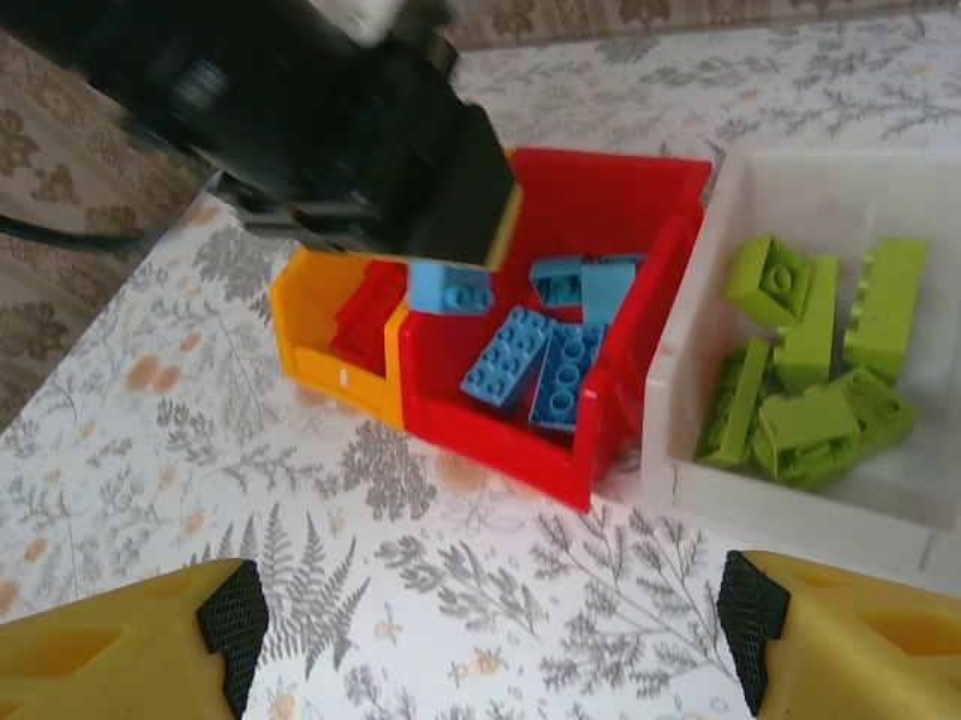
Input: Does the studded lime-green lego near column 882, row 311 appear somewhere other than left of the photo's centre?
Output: yes
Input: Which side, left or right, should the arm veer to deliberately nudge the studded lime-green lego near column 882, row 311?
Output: right
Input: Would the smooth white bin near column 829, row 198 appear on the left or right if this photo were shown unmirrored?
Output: right
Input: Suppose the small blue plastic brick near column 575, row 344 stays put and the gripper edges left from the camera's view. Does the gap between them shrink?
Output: no
